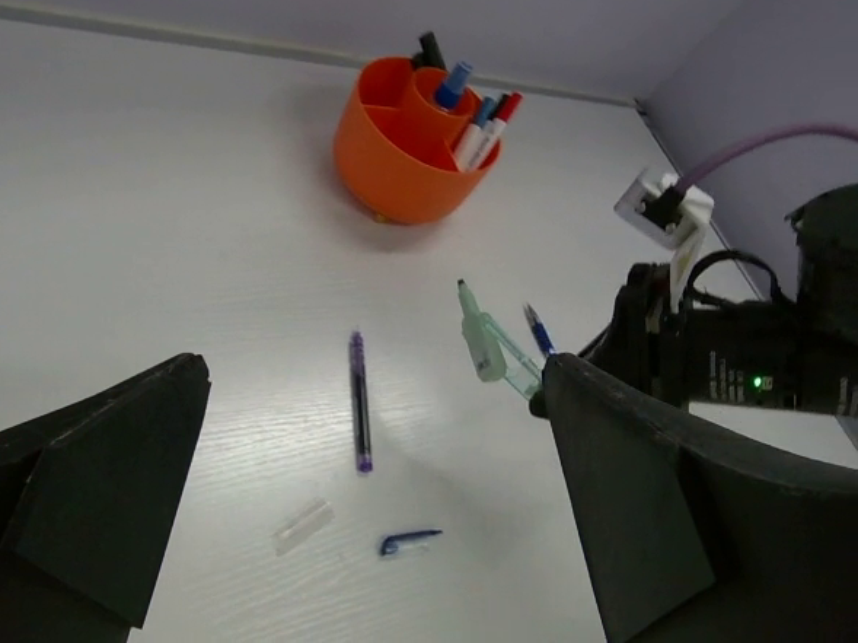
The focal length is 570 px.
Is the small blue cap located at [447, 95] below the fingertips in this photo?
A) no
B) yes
A) no
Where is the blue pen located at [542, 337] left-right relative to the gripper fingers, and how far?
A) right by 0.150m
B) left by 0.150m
A) right by 0.150m
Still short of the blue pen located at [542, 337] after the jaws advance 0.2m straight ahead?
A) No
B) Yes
B) Yes
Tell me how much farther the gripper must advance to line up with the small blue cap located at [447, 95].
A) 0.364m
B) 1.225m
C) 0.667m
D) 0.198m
A) 0.364m
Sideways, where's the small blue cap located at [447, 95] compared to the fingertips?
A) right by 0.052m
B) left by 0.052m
A) right by 0.052m
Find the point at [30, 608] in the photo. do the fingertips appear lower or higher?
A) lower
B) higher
B) higher
